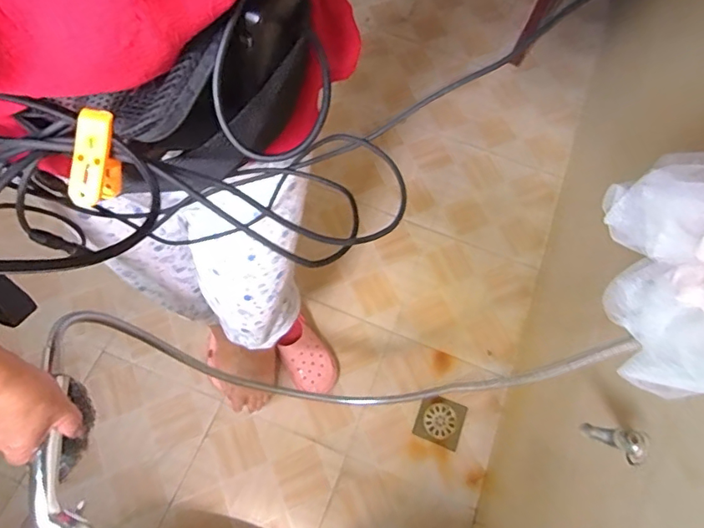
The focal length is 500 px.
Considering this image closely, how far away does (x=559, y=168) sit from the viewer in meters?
1.38

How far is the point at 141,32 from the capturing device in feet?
0.78

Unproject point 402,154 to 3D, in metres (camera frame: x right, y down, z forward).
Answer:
(0.133, -0.293, 1.339)

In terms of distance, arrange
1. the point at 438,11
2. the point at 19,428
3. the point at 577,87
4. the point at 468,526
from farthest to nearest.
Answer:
1. the point at 438,11
2. the point at 577,87
3. the point at 468,526
4. the point at 19,428

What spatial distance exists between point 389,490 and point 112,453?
1.935 feet

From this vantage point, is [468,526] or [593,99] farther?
[593,99]

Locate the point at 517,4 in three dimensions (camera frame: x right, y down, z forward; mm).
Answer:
(504, -791, 1532)

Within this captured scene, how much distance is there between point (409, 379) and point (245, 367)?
370 millimetres

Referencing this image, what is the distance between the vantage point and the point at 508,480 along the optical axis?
1.04 m

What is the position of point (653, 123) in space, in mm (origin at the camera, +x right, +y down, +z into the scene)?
(684, -319, 1142)

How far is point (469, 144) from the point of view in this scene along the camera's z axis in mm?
1449

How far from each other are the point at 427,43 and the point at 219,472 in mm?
1354

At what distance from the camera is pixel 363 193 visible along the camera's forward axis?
133.7 centimetres

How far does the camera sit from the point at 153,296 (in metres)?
0.73

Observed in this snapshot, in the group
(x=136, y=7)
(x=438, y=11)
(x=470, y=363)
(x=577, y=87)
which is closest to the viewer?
(x=136, y=7)

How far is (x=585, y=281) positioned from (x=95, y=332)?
1.20m

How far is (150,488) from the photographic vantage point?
3.356ft

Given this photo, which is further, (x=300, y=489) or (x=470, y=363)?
(x=470, y=363)

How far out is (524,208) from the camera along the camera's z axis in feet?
4.32

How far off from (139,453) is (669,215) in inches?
41.94

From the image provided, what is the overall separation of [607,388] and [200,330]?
839 millimetres

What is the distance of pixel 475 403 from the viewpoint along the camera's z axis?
3.725 ft
